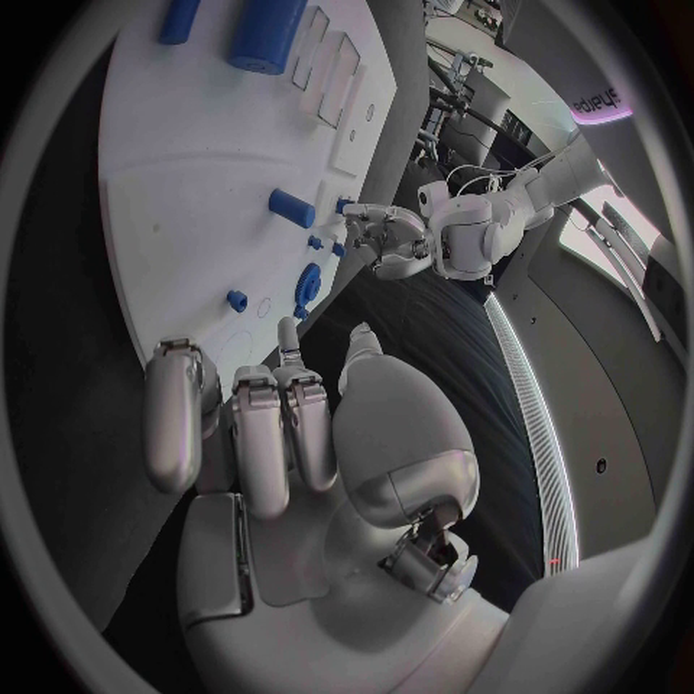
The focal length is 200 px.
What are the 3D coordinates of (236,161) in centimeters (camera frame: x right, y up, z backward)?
(-6.4, 9.1, -8.8)

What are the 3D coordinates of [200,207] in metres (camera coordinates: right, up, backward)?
(-0.079, 0.062, -0.081)

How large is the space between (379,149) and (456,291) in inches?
96.24

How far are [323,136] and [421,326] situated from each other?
4.512 ft

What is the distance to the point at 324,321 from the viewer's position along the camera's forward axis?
100.4 cm

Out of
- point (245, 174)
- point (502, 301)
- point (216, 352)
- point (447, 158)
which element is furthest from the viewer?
point (502, 301)

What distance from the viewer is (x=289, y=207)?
0.128 m

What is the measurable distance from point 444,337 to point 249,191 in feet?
5.275

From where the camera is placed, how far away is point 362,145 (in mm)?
225

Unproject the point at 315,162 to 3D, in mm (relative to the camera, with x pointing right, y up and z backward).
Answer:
(-27, 157, -171)

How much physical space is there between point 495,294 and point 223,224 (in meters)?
3.480

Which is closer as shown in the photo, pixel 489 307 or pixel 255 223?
pixel 255 223

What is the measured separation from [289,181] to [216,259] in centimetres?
8.3

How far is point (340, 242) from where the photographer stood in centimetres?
36.0

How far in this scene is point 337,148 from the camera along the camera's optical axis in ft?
0.603

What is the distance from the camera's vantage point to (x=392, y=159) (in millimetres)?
426

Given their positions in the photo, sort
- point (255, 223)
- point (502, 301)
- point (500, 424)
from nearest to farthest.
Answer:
point (255, 223) → point (500, 424) → point (502, 301)

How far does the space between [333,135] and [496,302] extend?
3.143 m

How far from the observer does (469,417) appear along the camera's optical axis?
3.476 ft

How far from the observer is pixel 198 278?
10.3 cm

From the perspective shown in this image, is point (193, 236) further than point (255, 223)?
No

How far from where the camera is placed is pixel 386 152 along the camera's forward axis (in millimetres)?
363

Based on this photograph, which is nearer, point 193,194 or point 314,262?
point 193,194
